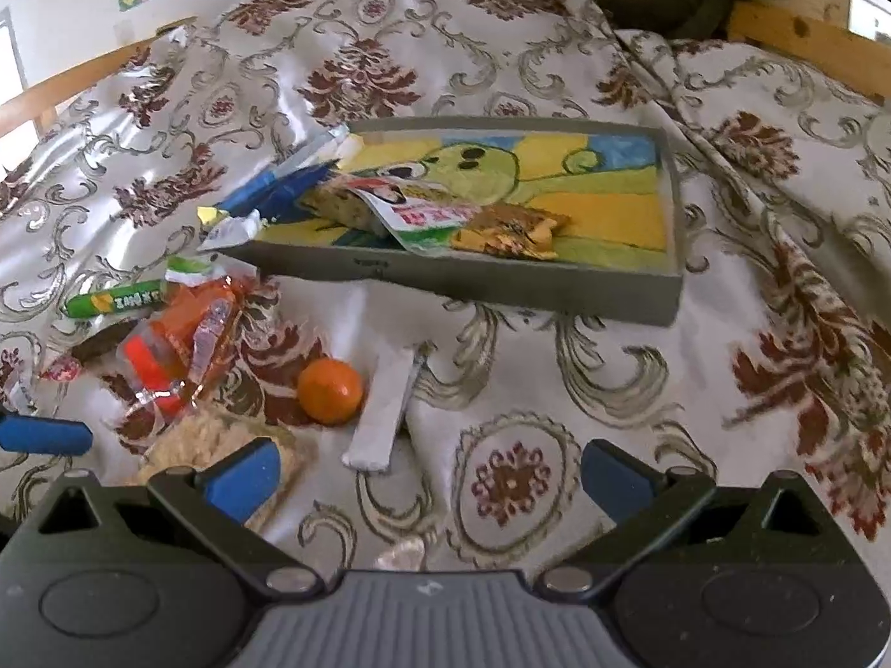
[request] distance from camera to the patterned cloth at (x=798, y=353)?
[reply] Roughly 21.5 cm from the viewpoint.
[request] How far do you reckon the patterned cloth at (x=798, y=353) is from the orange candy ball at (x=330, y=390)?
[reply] It's about 26.7 cm.
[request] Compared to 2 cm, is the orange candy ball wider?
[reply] yes
